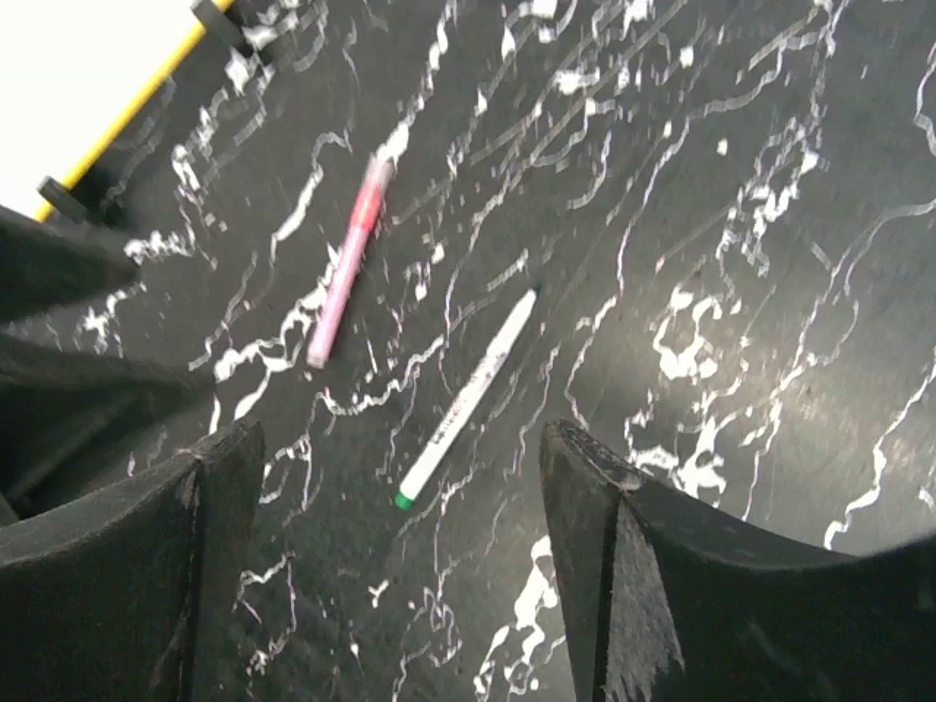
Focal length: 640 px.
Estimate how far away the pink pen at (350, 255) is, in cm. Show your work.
True span ≈ 13.8 cm
Opposite edges: (312, 366), (383, 160)
Apparent span = √((383 − 312)² + (366 − 160)²) = 218 px
Distance from the camera = focal length × true span / apparent span = 640 × 13.8 / 218 = 40.5 cm
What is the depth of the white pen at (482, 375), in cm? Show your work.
True span ≈ 14.5 cm
Opposite edges: (400, 506), (537, 290)
Apparent span = √((537 − 400)² + (506 − 290)²) = 256 px
Distance from the camera = focal length × true span / apparent span = 640 × 14.5 / 256 = 36.2 cm
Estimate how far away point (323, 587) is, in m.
0.375
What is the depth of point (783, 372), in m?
0.305
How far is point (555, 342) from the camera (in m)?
0.347
